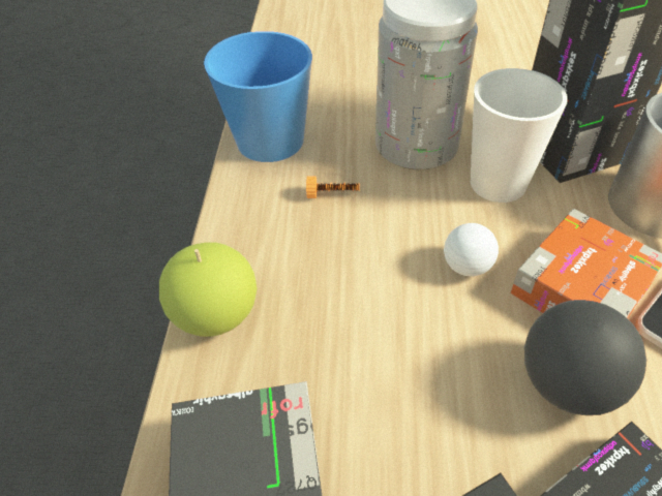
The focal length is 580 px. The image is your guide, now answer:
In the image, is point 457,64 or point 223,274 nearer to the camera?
point 223,274

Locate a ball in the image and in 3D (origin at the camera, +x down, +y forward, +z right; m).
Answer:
[584,358], at (0.062, 0.318, 0.142)

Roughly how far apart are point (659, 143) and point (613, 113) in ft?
0.20

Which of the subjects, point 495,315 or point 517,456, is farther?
point 495,315

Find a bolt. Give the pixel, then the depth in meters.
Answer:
(326,187), 0.494 meters

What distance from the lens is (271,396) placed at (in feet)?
1.14

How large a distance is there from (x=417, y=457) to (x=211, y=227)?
24.7 cm

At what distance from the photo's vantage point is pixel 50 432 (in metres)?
1.11

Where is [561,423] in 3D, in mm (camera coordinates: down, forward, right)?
(110, 359, 145)

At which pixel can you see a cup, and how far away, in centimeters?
(509, 137), 43.1 centimeters

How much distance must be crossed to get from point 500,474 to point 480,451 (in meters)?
0.05

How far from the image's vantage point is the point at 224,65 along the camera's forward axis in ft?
1.70

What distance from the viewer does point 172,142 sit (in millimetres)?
1683

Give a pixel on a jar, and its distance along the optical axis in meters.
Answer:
(423,79), 0.445 meters

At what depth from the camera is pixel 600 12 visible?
402mm

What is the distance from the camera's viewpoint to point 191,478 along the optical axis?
1.040ft

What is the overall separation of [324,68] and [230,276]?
34.1 centimetres

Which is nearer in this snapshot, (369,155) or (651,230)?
(651,230)

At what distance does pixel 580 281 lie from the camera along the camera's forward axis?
0.40 metres

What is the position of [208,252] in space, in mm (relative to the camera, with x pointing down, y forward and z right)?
(3, 386, -80)

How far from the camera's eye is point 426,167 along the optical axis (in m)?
0.51
